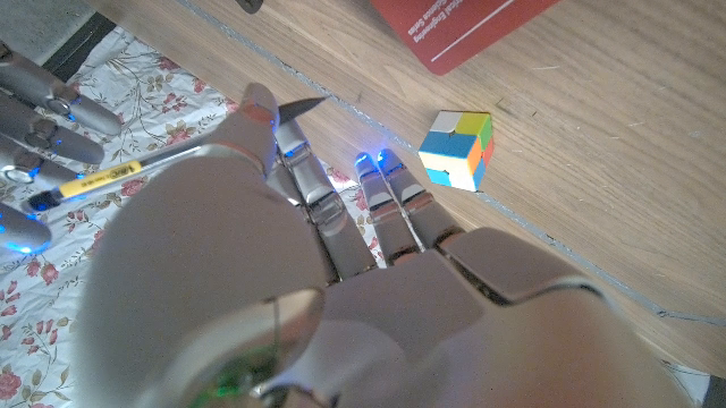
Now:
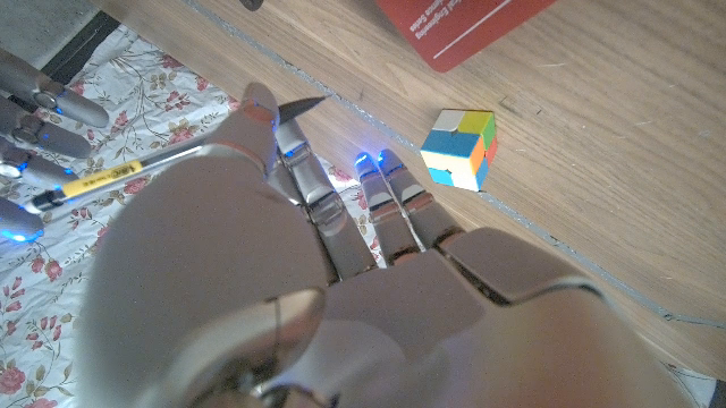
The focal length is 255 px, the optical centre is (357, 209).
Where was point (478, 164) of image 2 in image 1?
[475, 165]
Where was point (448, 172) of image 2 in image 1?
[446, 173]
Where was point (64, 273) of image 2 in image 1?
[60, 277]
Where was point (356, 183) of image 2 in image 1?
[354, 183]
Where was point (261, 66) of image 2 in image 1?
[259, 68]
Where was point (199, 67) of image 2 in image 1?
[196, 69]
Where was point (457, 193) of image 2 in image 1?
[454, 193]
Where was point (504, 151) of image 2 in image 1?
[500, 152]
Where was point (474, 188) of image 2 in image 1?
[471, 188]
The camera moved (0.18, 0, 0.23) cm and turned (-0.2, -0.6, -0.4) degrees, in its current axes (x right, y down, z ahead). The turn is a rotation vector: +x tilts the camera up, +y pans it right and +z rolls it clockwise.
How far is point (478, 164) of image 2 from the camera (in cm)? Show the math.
Match in image 1: (475, 165)
Lens distortion: small
Corrected for the turn = (475, 165) rotated by (0.2, 0.6, 0.4) degrees = (479, 165)
Parallax in x = 479 - 478 = 1 px, too small to triangulate
Estimated depth: about 22.8 cm
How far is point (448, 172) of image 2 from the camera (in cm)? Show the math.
Match in image 1: (446, 173)
Lens distortion: small
Corrected for the turn = (446, 173) rotated by (0.2, 0.6, 0.4) degrees = (449, 173)
Parallax in x = 449 - 448 = 1 px, too small to triangulate
Estimated depth: about 24.7 cm
